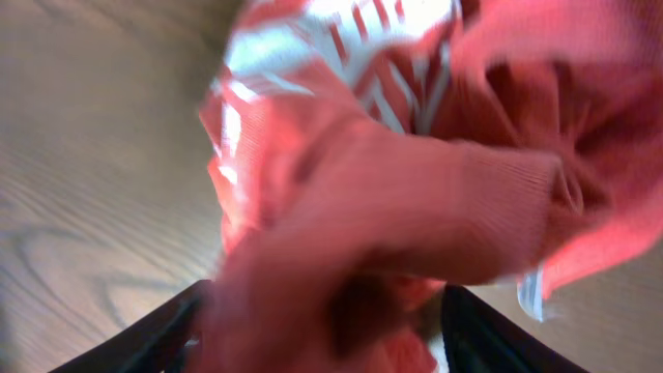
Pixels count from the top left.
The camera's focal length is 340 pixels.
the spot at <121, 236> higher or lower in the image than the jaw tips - higher
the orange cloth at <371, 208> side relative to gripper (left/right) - right
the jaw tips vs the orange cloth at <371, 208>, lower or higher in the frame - lower
